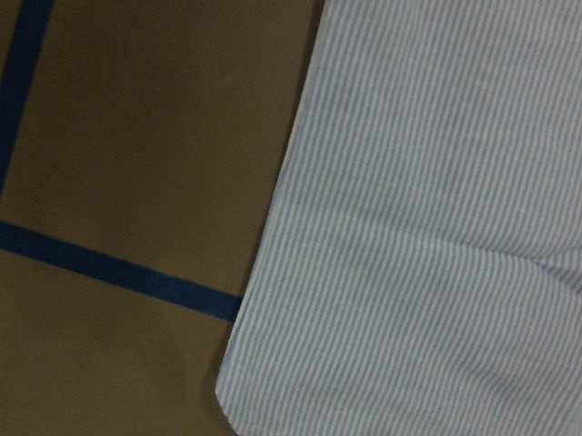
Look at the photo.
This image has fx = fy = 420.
Prompt: If I'm looking through this camera, how far away is the surface at (532, 233)?
A) 16 inches B) 10 inches C) 6 inches
Response: C

Prompt: For the log: distance between the surface at (364, 37) and the surface at (45, 395)?
A) 14 inches B) 29 inches C) 7 inches
Response: C

Prompt: How far is the surface at (207, 255) from me, looking through this camera?
A) 3 inches B) 6 inches
Response: B

Prompt: What is the depth value of the surface at (45, 395)?
A) 6 inches B) 3 inches C) 4 inches
Response: A

Prompt: Give me the range from the camera to the surface at (215, 31).
A) 3 inches B) 6 inches
Response: B

